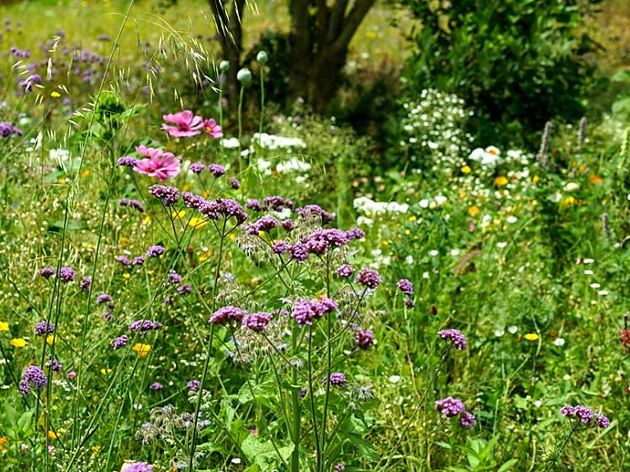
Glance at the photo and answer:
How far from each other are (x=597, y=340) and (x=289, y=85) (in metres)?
3.91

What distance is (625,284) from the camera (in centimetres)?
324

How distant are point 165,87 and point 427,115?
2.34m

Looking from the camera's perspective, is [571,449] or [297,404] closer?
[297,404]

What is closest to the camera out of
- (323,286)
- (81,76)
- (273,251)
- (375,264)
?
(273,251)

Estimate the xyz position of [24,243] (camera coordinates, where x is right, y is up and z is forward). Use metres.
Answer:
(-1.08, -0.03, 3.03)

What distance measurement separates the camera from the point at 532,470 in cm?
260

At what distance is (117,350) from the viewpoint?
2.54 meters

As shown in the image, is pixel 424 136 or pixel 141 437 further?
pixel 424 136

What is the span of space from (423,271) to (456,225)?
64 centimetres

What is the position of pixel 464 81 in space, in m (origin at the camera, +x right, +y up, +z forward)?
(1.02, 1.06, 5.58)

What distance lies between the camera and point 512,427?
266 cm

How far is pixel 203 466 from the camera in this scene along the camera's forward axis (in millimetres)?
2446

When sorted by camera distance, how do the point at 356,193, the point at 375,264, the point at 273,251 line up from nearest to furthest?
1. the point at 273,251
2. the point at 375,264
3. the point at 356,193

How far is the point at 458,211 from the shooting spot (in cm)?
388

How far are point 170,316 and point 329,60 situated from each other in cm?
399

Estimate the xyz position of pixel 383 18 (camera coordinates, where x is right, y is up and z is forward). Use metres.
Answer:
(1.08, 3.42, 12.84)

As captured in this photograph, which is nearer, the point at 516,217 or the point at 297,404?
the point at 297,404

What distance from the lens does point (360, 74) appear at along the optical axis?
26.2ft

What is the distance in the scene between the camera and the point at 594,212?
159 inches

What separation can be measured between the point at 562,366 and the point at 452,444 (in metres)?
0.72

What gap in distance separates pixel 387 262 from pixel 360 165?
7.22 ft

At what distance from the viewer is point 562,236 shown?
151 inches
